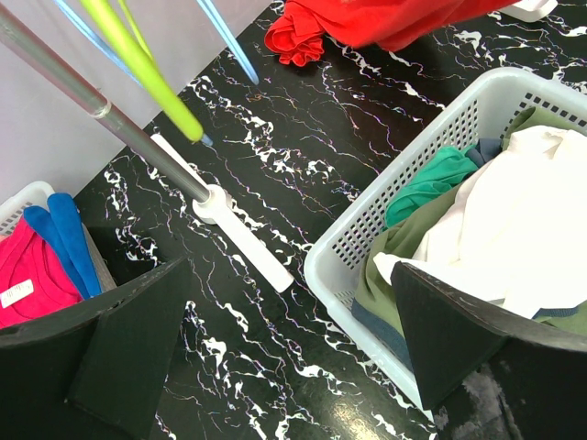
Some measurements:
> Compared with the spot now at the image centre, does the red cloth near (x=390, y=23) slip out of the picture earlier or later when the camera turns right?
later
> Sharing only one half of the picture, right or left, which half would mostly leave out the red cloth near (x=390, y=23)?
left
